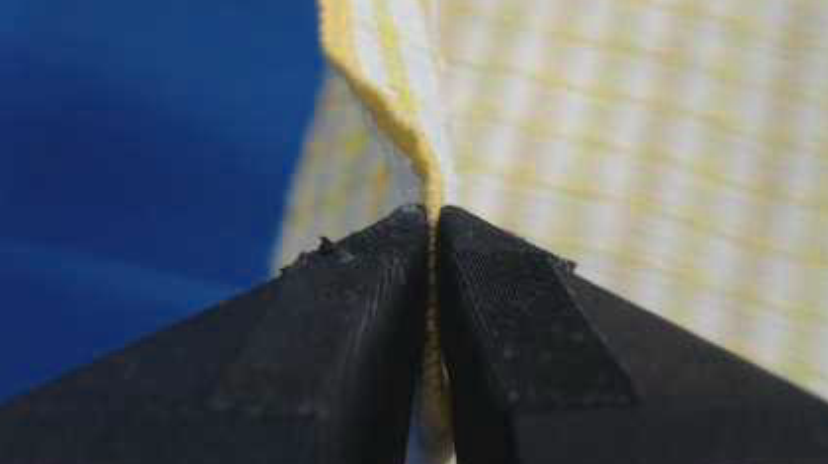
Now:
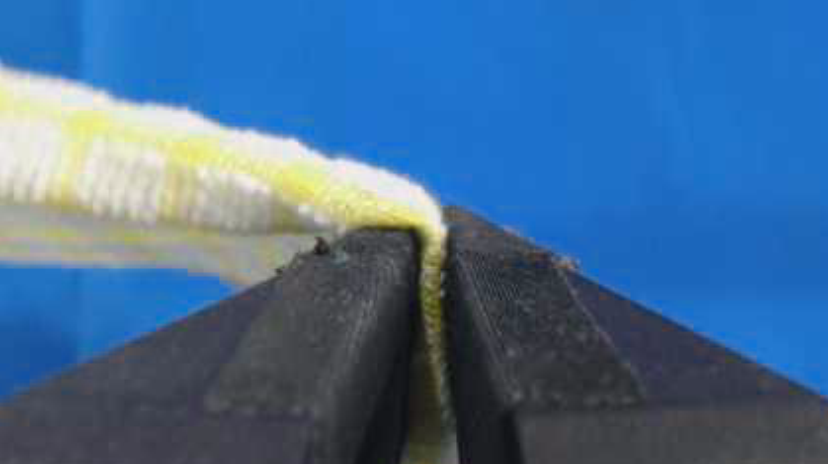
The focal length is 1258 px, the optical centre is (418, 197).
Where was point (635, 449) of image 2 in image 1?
on the gripper
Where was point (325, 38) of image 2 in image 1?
out of view
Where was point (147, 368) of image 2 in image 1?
on the gripper
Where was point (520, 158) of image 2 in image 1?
out of view
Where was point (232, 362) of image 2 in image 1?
on the gripper
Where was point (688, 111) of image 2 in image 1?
out of view
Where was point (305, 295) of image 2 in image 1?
on the gripper
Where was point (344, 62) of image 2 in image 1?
out of view
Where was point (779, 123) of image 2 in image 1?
out of view
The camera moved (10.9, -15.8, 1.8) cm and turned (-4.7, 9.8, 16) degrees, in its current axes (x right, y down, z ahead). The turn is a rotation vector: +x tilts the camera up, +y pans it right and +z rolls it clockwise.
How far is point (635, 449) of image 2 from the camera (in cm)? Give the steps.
Match in image 1: it moves with the camera, so can't triangulate
Depth by eye ≈ 7.4 cm
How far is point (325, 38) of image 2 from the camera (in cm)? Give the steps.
Match in image 1: out of view, so can't triangulate
Depth by eye ≈ 33.7 cm
